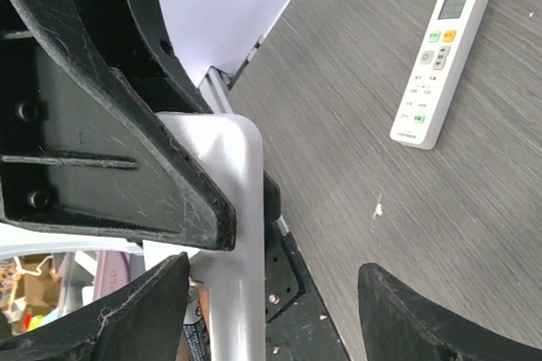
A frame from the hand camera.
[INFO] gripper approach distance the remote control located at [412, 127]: 0.20 m
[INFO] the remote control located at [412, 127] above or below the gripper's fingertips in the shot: above
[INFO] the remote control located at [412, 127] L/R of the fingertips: right
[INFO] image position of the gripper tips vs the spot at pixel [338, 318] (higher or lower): higher
